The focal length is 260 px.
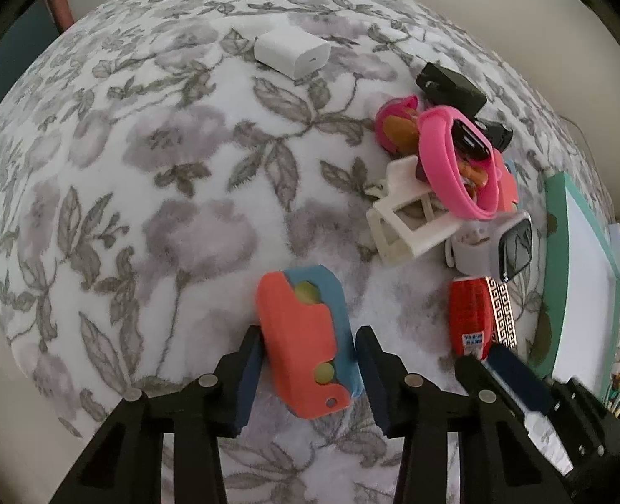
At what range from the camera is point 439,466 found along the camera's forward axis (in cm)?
3.9

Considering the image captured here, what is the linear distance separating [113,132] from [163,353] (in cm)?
15.7

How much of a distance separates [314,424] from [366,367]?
5.3 centimetres

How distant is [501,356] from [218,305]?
6.39 inches

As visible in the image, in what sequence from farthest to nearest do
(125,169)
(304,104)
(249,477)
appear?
(304,104) > (125,169) > (249,477)

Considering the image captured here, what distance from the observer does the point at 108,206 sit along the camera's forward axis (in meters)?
0.120

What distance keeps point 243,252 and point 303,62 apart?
0.459ft

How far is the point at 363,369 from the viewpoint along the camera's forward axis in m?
0.098

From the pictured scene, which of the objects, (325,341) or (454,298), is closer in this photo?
(325,341)

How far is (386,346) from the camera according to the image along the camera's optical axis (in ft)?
0.419

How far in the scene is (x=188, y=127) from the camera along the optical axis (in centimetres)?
13.7

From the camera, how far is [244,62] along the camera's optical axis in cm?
15.6

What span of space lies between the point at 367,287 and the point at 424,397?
7.4 centimetres

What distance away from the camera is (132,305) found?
112 mm

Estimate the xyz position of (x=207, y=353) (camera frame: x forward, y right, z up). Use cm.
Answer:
(11.3, -5.1, -5.0)

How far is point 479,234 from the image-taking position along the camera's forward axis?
0.390 feet

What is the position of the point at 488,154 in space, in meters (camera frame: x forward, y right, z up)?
(0.107, 0.096, 0.055)

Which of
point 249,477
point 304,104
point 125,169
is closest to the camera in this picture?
point 249,477

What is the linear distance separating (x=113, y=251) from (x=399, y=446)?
0.205 metres

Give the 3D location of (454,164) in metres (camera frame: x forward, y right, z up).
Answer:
(0.093, 0.062, 0.038)

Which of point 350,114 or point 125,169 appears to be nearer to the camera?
point 125,169

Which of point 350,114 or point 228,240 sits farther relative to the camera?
point 350,114

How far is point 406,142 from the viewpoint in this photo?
12.8 cm
